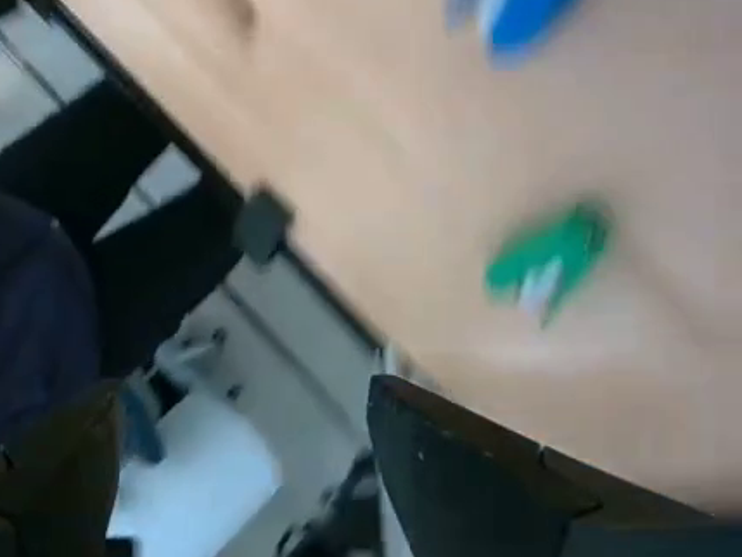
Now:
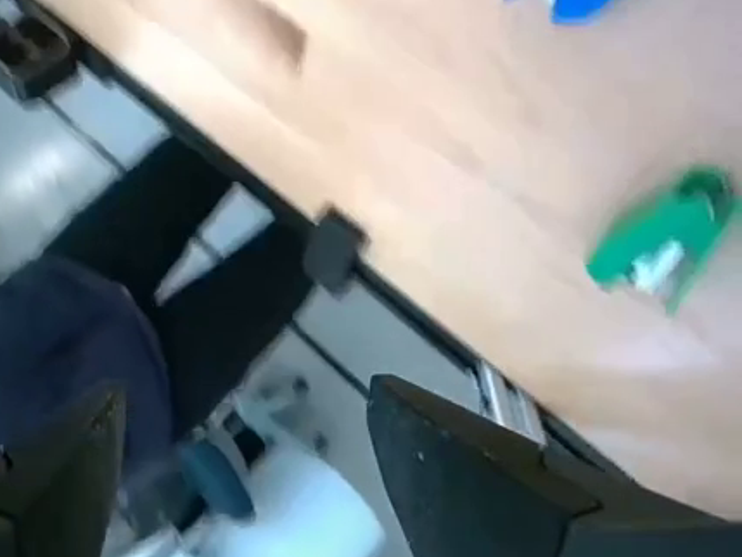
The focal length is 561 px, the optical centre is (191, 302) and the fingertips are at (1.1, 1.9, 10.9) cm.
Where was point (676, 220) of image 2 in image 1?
[560, 247]
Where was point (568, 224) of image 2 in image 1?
[474, 231]
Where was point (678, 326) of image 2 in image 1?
[552, 332]
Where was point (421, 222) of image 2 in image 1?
[347, 212]
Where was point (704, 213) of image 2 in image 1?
[582, 245]
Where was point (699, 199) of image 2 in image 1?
[581, 231]
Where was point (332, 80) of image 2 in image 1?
[282, 63]
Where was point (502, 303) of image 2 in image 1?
[411, 294]
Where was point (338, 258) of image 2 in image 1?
[266, 233]
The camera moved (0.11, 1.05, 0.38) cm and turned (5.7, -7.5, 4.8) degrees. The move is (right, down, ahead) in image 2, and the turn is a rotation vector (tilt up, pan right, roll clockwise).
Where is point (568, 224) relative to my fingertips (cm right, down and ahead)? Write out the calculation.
In image 1: (474, 231)
Lens distortion: small
Without the rotation = (474, 231) rotated by (-5.7, 7.5, -4.8) degrees = (564, 256)
Disparity in y = 256 - 224 = 32 px
Pixels from centre = 256 - 302 = -46 px
Depth = (focal length * move down - pixels from centre * move ahead) / disparity = (561 * 1.05 - (-46) * 0.38) / 32 = (589.05 - (-17.48)) / 32 = 606.53 / 32 = 19.0 cm
Right of the camera ≈ 13.0 cm
Down from the camera ≈ -2.7 cm
Offset = (right, down, depth) - fingertips = (13.0, -2.7, 19.0) - (1.1, 1.9, 10.9) = (11.9, -4.6, 8.1) cm
Between the fingers? no
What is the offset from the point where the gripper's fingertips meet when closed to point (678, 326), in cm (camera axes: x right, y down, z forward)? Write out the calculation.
In image 1: (552, 332)
Lens distortion: small
Without the rotation = (552, 332) rotated by (-5.7, 7.5, -4.8) degrees = (674, 357)
Disparity in y = 357 - 326 = 31 px
Pixels from centre = 357 - 302 = 55 px
Depth = (focal length * move down - pixels from centre * move ahead) / disparity = (561 * 1.05 - 55 * 0.38) / 31 = (589.05 - 20.9) / 31 = 568.15 / 31 = 18.3 cm
Right of the camera ≈ 16.1 cm
Down from the camera ≈ 0.8 cm
Offset = (right, down, depth) - fingertips = (16.1, 0.8, 18.3) - (1.1, 1.9, 10.9) = (15.0, -1.1, 7.4) cm
Between the fingers? no
